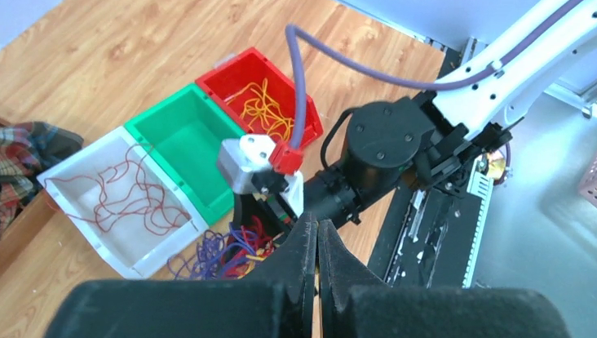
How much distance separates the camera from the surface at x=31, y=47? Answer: About 63.1cm
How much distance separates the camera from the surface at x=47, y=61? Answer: About 62.4cm
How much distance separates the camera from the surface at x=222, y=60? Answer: About 67.3cm
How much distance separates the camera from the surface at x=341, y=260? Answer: About 9.3cm
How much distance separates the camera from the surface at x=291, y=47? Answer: About 25.3cm
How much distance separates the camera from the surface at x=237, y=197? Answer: About 33.2cm
